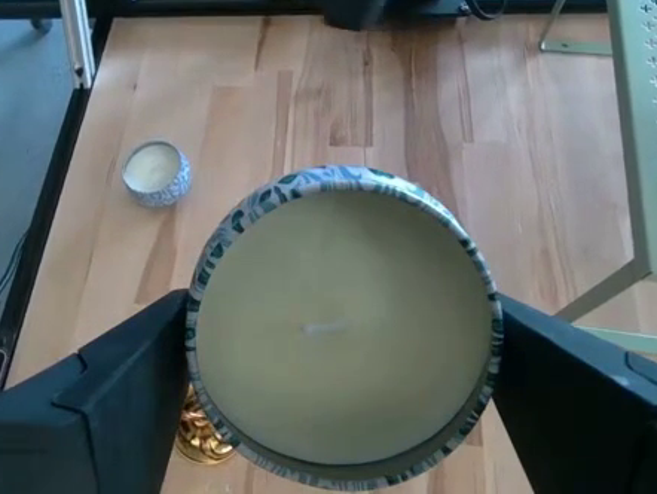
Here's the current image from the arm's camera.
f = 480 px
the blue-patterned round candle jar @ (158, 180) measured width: 2.4 in
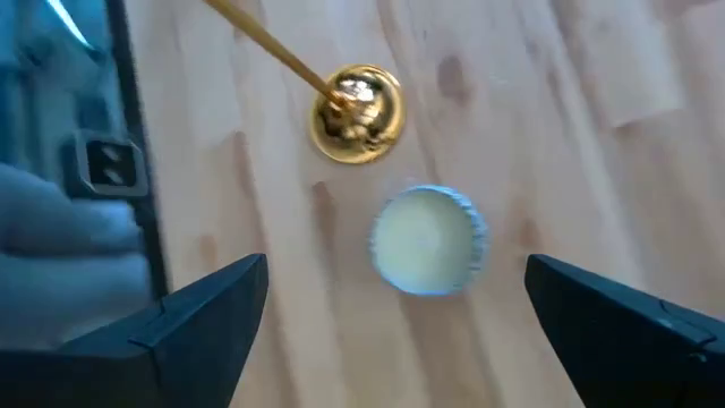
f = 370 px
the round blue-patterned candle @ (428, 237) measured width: 2.5 in
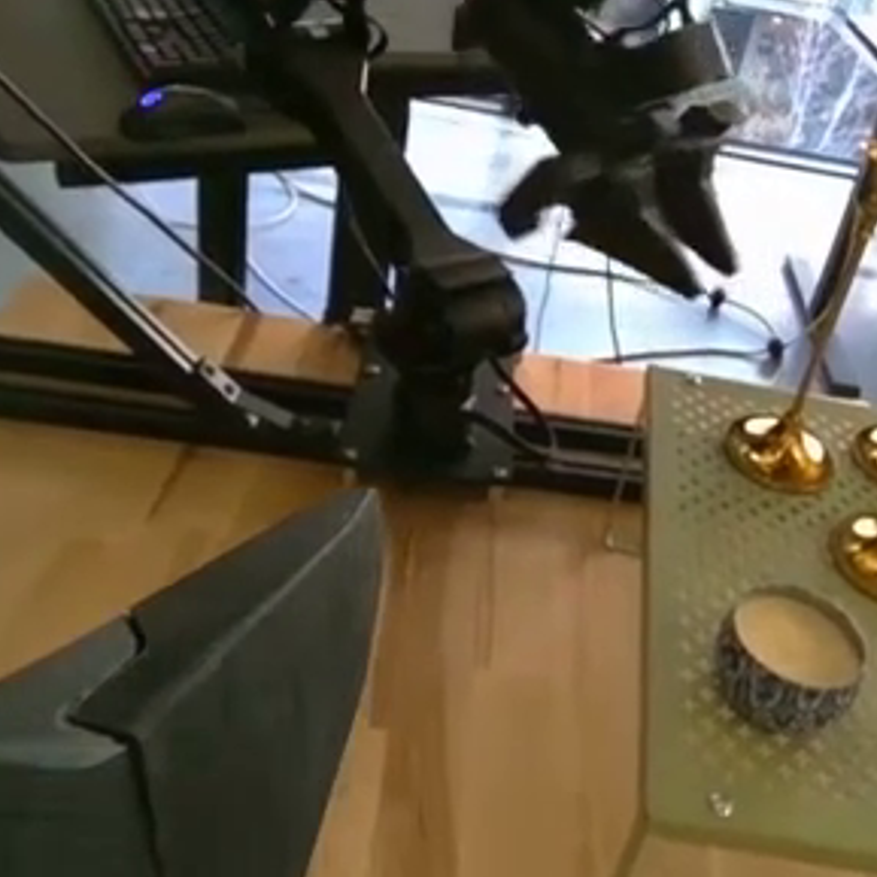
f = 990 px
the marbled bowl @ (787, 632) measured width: 2.5 in
